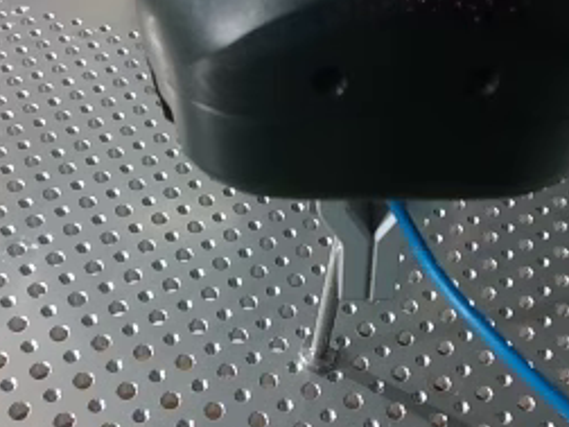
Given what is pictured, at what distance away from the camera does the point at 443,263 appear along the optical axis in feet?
1.21

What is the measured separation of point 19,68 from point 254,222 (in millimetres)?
189

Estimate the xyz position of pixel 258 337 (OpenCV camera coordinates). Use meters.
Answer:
(-0.013, 0.060, 0.330)

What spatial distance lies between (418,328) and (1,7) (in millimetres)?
358

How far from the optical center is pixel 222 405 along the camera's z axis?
0.31 metres

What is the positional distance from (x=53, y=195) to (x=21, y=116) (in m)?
0.06

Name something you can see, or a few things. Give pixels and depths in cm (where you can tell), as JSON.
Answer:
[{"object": "blue cable", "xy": [509, 355]}, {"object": "upright post", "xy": [324, 321], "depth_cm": 30.0}]

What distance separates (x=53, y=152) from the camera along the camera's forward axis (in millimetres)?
403

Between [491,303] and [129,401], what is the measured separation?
18.6 centimetres

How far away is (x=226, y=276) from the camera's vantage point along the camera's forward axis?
1.156 ft

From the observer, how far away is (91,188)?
1.263ft

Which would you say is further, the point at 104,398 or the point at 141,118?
the point at 141,118

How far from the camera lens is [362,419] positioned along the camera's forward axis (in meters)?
0.31

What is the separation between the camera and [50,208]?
1.225ft

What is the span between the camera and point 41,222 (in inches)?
14.56

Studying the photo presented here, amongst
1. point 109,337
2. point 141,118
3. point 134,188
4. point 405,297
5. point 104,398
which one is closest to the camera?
point 104,398

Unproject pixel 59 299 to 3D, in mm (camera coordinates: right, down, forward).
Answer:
(-109, 42, 337)

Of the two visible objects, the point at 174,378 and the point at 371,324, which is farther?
the point at 371,324
